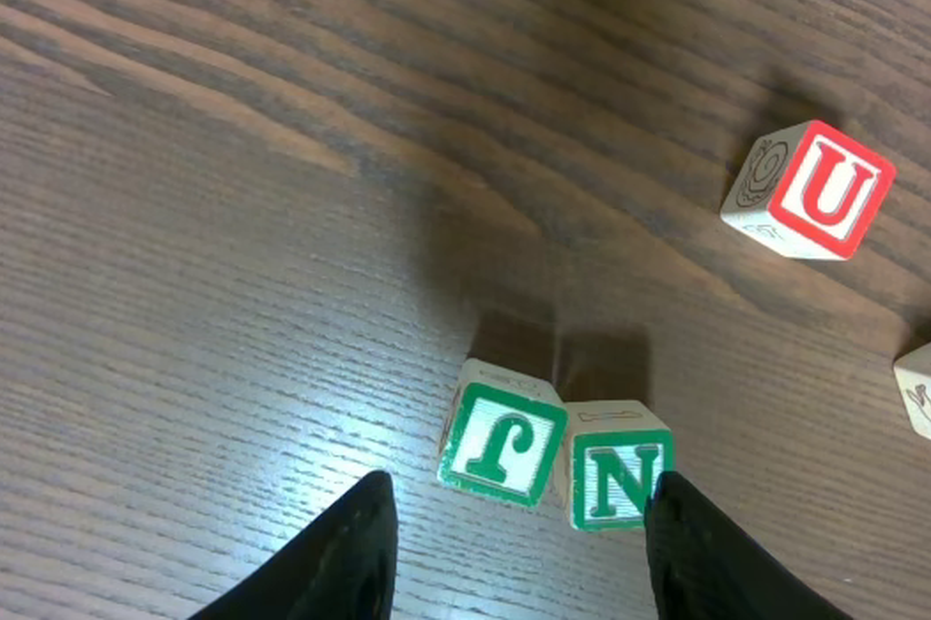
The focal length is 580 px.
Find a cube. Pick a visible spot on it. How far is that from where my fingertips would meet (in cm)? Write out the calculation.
Where the fingertips would meet: pixel (510, 506), depth ≈ 9.5 cm
Cube: pixel (503, 433), depth ≈ 15.7 cm
Ahead = object depth - fingertip depth = 15.7 - 9.5 = 6.2 cm
Right of the fingertips ≈ -0.3 cm
Down from the fingertips ≈ 0.2 cm
Total distance = sqrt(ahead^2 + right^2 + down^2) = sqrt(6.2^2 + (-0.3)^2 + 0.2^2) = 6.2 cm
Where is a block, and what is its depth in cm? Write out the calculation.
Pixel: (815, 183)
Edges: (748, 158), (870, 226)
Span in the image = sqrt((870 - 748)^2 + (226 - 158)^2) = 140 px
Physical span ≈ 4.0 cm
Distance from the camera = focal length * physical span / span in the image = 580 * 4.0 / 140 = 16.6 cm
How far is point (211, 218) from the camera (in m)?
0.172
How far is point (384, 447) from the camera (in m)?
0.185
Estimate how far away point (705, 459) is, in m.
0.197
